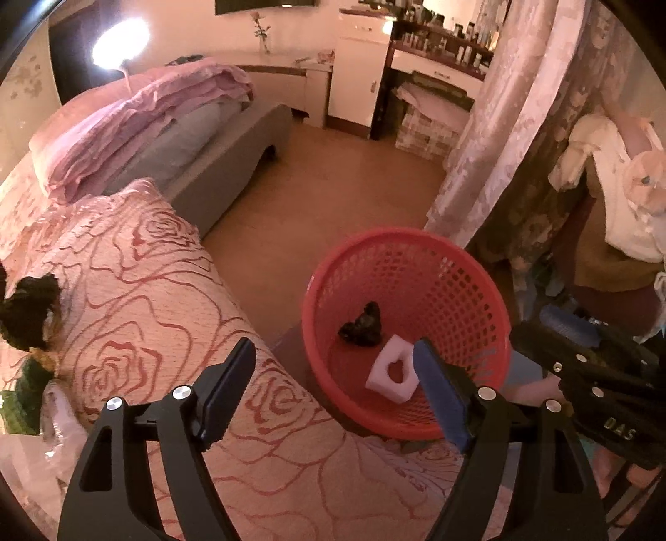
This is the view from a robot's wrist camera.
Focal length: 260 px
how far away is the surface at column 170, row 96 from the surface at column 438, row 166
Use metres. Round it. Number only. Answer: 1.39
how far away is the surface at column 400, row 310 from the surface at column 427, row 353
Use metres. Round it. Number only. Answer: 0.26
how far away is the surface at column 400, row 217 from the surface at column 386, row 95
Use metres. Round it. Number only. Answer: 0.82
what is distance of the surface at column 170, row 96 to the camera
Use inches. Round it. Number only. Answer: 22
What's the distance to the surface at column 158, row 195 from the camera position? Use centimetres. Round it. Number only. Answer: 22
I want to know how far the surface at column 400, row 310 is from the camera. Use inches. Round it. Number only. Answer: 14
